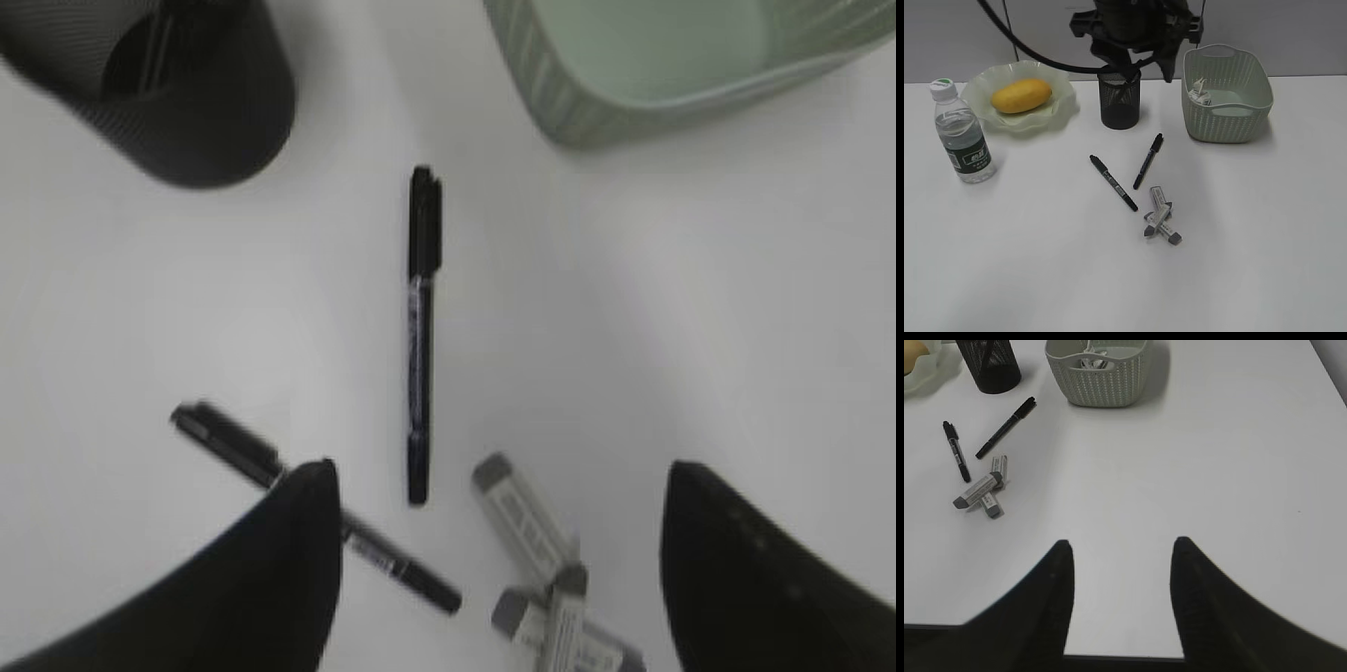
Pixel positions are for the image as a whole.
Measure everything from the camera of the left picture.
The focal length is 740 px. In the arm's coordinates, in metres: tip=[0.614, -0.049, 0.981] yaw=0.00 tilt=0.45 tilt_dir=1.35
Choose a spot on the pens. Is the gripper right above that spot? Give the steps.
Pens: pixel (419, 344)
Where the gripper would land: (443, 432)
Error right in the image: about -0.010 m
Error up in the image: about 0.037 m
Image right, in the arm's axes = (cos(yaw), sin(yaw)) = (cos(0.00), sin(0.00)) = (1.000, 0.000)
Image up, in the arm's axes = (-sin(yaw), cos(yaw)) = (0.000, 1.000)
Move = error right * image right + error up * image up = -0.010 * (1.000, 0.000) + 0.037 * (0.000, 1.000) = (-0.010, 0.037) m
Target = tip + move = (0.614, -0.049) + (-0.010, 0.037) = (0.604, -0.012) m
Length of the move = sqrt((-0.010)^2 + 0.037^2) = 0.038 m
Lined up (within 0.02 m)? 0.038 >= 0.02, so no
